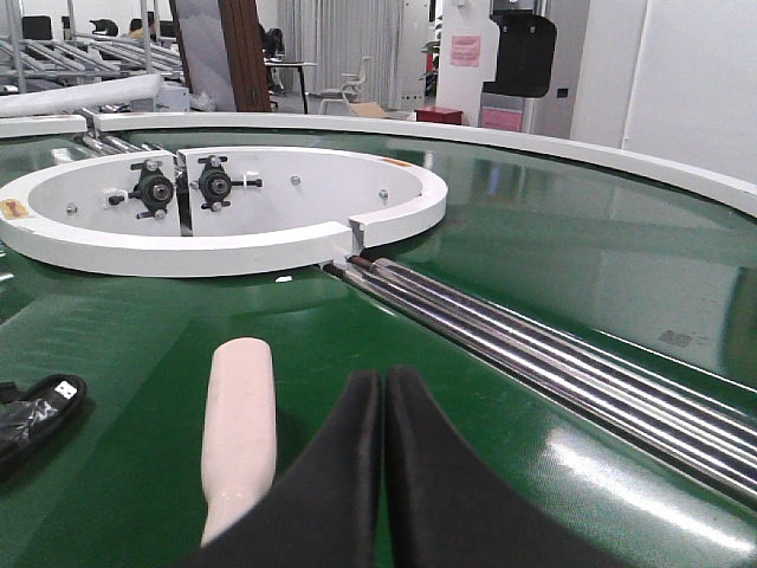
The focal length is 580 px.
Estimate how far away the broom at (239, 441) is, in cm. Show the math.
Physical size: about 3.9 cm
Edges: (202, 441), (277, 441)
Size in the image = 277 - 202 = 75 px
Distance from the camera = focal length * physical size / size in the image = 580 * 3.9 / 75 = 30.2 cm
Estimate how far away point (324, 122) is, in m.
1.707
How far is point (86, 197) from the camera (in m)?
0.940
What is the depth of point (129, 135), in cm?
148.2
